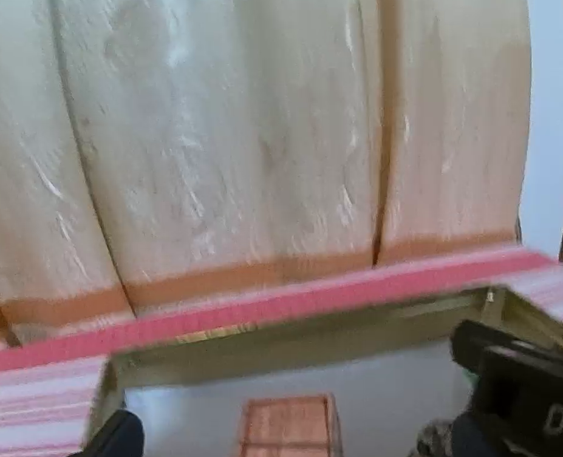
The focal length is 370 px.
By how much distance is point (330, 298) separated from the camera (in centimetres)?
35.1

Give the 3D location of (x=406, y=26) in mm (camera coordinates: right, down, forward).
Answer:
(115, -203, 308)

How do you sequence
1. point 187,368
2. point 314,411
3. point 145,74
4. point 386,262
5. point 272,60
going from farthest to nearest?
point 386,262
point 272,60
point 145,74
point 187,368
point 314,411

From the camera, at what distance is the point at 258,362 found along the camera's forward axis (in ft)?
0.740

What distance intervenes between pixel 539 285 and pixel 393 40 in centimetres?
31.0

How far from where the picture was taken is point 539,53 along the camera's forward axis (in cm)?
47.9

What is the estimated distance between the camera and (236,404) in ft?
0.679

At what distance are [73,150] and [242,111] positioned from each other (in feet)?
0.489

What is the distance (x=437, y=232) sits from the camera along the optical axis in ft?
1.406

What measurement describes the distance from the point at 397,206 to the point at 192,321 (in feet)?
0.790

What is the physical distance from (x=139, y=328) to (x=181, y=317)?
1.65 inches

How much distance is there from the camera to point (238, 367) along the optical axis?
0.223 metres

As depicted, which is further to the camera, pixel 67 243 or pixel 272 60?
pixel 272 60

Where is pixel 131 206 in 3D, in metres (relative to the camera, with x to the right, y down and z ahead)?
(-0.134, -0.025, 0.317)

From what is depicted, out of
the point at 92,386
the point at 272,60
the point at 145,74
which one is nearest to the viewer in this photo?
the point at 92,386

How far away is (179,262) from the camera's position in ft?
1.132

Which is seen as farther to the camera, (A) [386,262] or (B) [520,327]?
(A) [386,262]

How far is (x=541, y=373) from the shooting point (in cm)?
6.6

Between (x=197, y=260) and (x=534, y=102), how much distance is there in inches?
22.97

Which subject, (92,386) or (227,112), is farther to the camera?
(227,112)

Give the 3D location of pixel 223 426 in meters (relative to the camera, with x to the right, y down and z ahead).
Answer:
(-0.035, 0.113, 0.191)

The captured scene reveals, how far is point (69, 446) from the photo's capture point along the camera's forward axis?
0.181 m

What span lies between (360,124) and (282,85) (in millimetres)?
83
